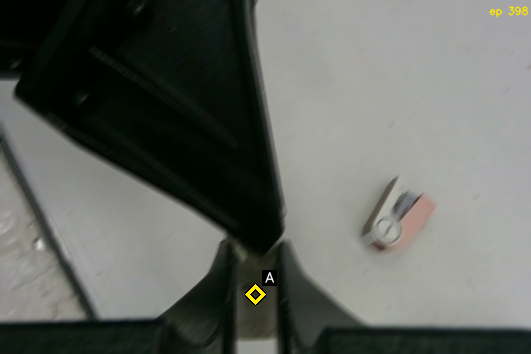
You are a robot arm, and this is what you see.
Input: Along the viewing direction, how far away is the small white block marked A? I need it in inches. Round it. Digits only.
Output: 6
